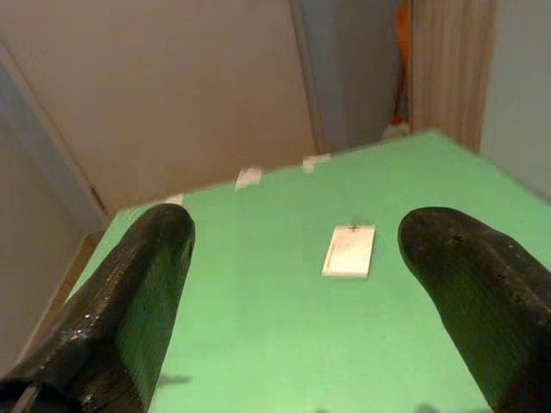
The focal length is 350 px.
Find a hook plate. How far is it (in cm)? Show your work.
Pixel: (349, 251)
Edges: (328, 249), (372, 251)
Span in the image = √((372 − 328)² + (251 − 249)²) = 44 px
Physical span ≈ 4.7 cm
Depth = focal length × physical span / span in the image = 350 × 4.7 / 44 = 37.4 cm
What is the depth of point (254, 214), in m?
0.497
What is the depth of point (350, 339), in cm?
29.8
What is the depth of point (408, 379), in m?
0.258
